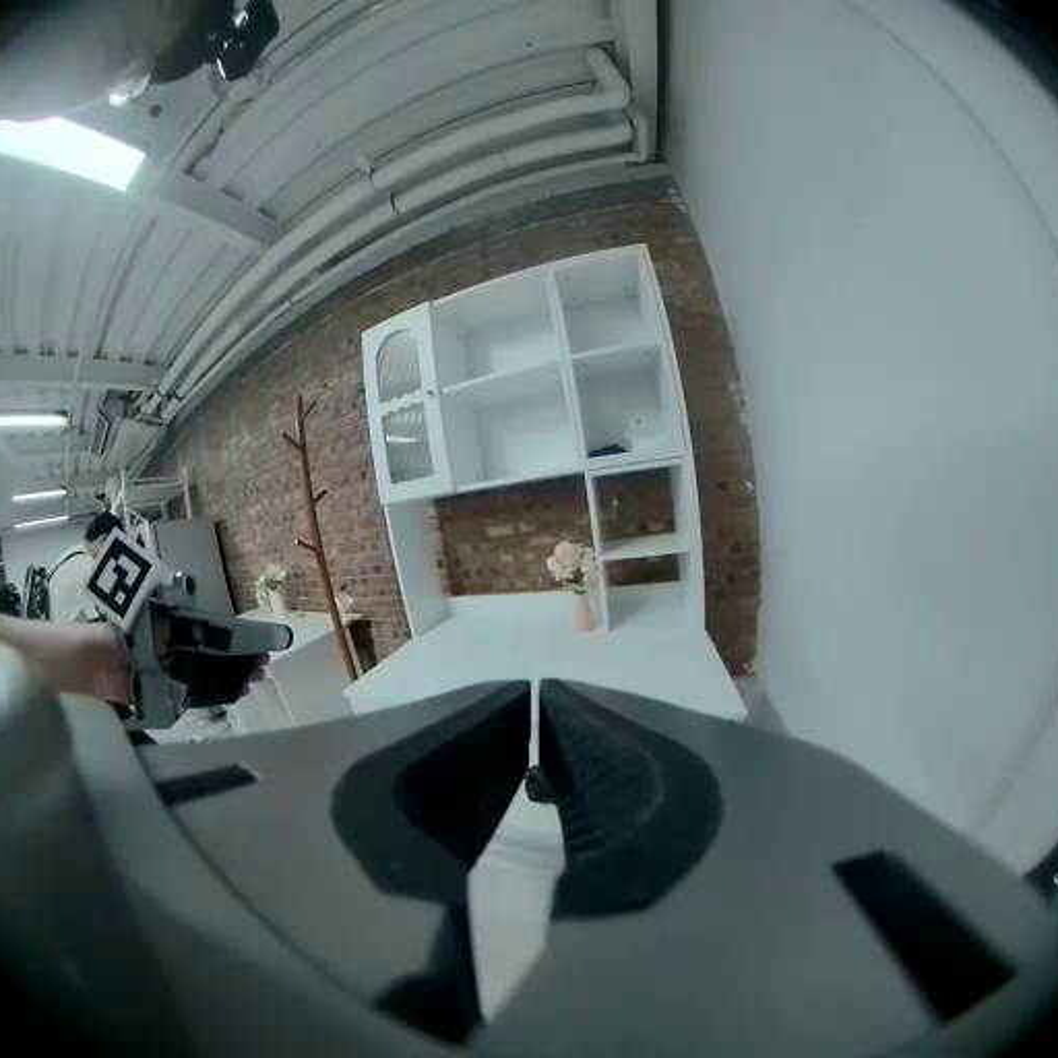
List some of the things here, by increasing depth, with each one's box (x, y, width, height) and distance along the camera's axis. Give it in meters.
1. white hutch cabinet: [349, 246, 395, 469]; 0.823 m
2. white flower bouquet: [546, 541, 49, 54]; 0.870 m
3. pink flower vase: [574, 593, 21, 41]; 0.960 m
4. white flower bouquet: [256, 564, 31, 29]; 1.509 m

